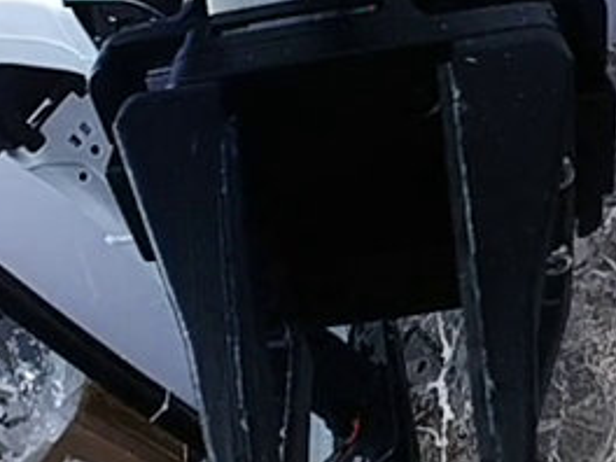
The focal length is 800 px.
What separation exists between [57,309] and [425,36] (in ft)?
2.597

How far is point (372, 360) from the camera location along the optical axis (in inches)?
25.24

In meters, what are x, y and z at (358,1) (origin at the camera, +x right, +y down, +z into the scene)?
(0.009, -0.043, 0.146)

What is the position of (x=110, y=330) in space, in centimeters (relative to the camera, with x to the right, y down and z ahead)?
(-21.8, 11.0, 86.2)

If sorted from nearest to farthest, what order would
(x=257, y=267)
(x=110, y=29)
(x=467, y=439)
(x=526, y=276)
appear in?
(x=526, y=276) < (x=257, y=267) < (x=110, y=29) < (x=467, y=439)

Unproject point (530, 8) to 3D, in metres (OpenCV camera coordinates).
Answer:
(0.040, -0.040, 0.136)

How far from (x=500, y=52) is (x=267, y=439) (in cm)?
7.0

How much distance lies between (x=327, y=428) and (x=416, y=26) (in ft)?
1.815

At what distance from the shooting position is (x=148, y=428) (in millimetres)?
905

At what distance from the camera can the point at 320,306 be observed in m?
0.171

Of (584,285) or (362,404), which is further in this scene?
(362,404)

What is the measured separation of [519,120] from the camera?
117 millimetres

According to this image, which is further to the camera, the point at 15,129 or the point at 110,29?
the point at 15,129

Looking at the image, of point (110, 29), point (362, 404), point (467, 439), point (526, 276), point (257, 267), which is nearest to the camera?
point (526, 276)

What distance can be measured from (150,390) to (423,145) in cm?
78.7

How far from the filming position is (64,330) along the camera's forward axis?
0.851 meters

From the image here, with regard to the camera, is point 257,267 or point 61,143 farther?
point 61,143

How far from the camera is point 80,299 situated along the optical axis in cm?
85.0

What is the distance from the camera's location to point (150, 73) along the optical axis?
153 millimetres

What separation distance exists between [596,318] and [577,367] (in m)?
0.035

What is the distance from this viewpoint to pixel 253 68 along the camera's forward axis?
0.133 m

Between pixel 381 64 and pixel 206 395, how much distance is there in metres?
0.061

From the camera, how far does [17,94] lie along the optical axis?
45.4 cm
